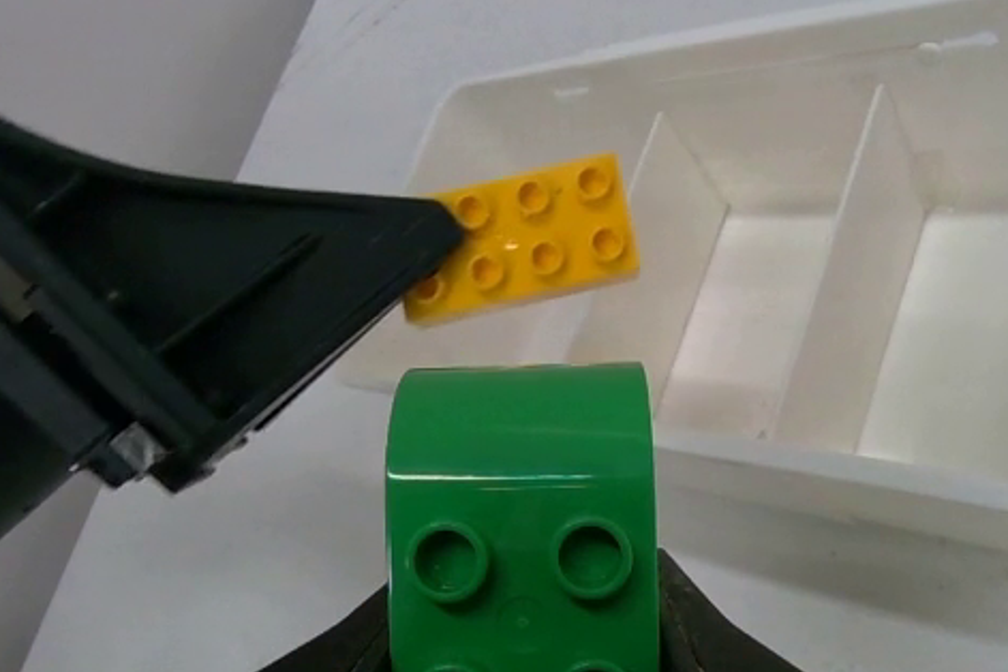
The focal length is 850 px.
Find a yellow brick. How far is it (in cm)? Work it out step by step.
Location: (523, 236)
Endpoints: (498, 180), (527, 300)
Size in the image = √((527 - 498)² + (300 - 180)²) = 123 px
Actual size ≈ 3.2 cm
Depth = focal length · actual size / size in the image = 850 · 3.2 / 123 = 22.1 cm
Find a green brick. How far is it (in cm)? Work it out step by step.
Location: (523, 561)
Endpoints: (388, 566), (656, 558)
Size in the image = √((656 - 388)² + (566 - 558)²) = 268 px
Actual size ≈ 3.1 cm
Depth = focal length · actual size / size in the image = 850 · 3.1 / 268 = 9.8 cm
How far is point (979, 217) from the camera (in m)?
0.296
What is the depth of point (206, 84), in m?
0.740
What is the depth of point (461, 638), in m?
0.095
